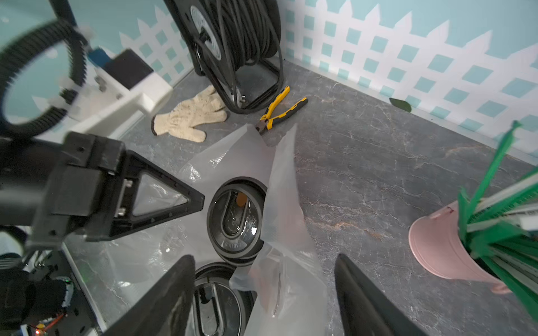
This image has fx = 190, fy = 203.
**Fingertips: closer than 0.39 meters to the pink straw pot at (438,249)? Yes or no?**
yes

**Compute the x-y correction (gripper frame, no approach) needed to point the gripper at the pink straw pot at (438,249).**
right by 0.243 meters, down by 0.132 meters

